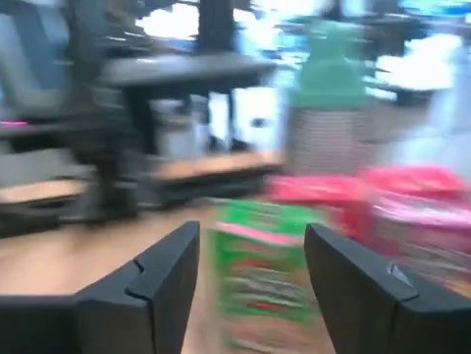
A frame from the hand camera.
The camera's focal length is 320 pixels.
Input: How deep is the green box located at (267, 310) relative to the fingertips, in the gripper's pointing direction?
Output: Approximately 0.084 m
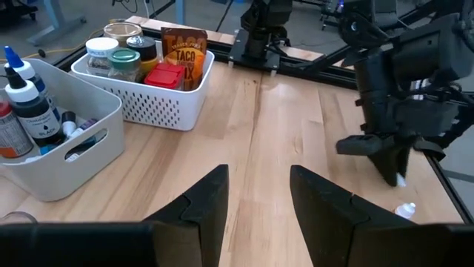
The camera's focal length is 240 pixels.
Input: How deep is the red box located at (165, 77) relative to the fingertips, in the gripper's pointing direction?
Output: Approximately 0.273 m
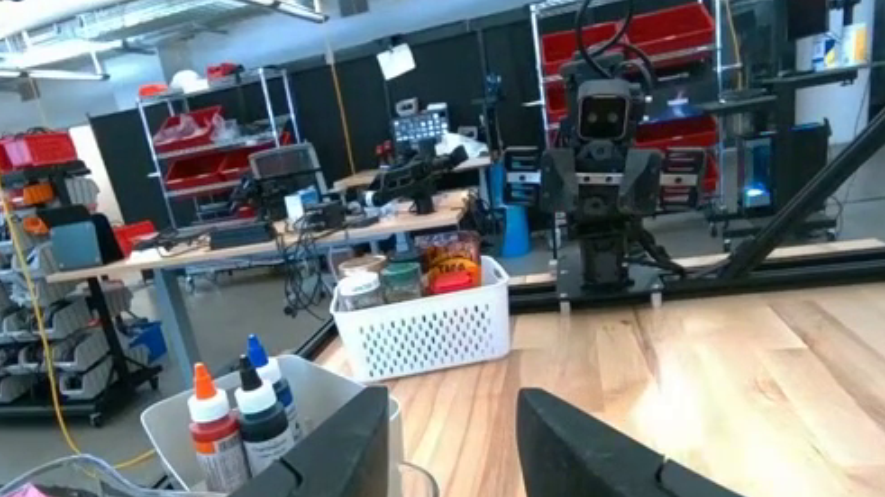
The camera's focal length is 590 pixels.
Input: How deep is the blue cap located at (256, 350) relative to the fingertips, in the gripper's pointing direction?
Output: Approximately 0.321 m
